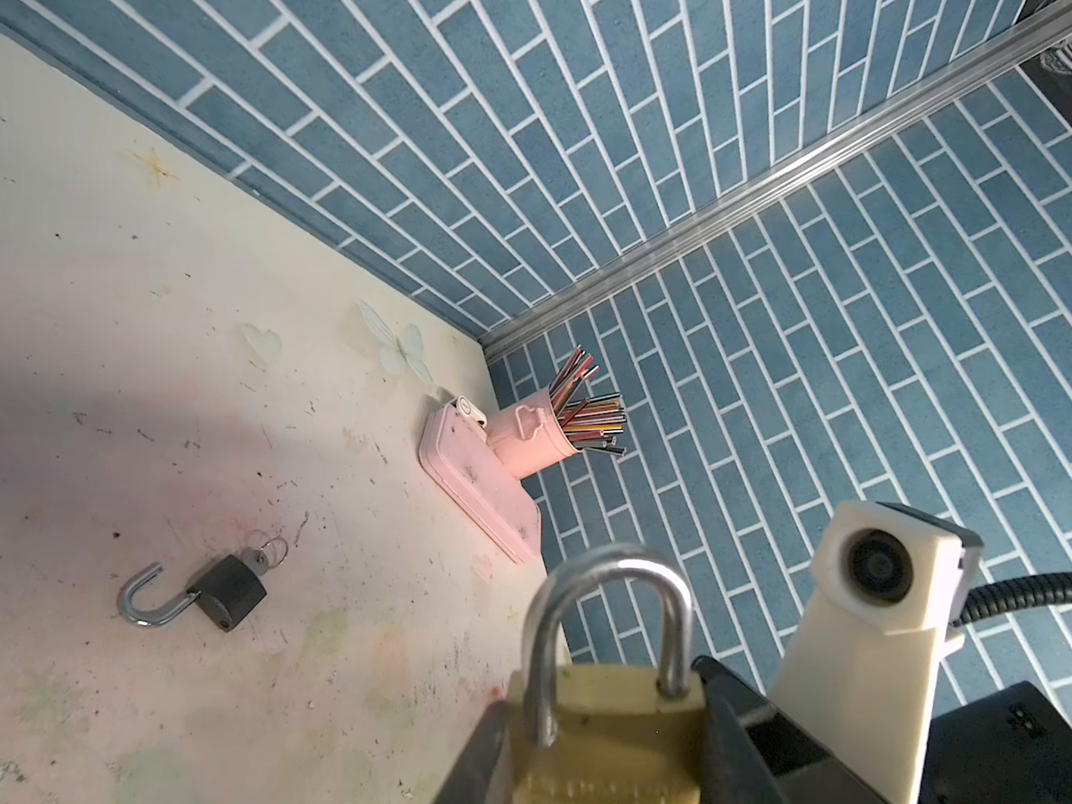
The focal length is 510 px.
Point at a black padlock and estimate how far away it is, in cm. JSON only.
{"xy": [230, 588], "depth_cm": 29.9}
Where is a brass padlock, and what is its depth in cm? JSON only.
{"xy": [603, 723], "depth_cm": 8.6}
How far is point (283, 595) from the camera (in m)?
0.34
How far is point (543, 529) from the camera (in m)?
0.80
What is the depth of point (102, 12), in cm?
35.1
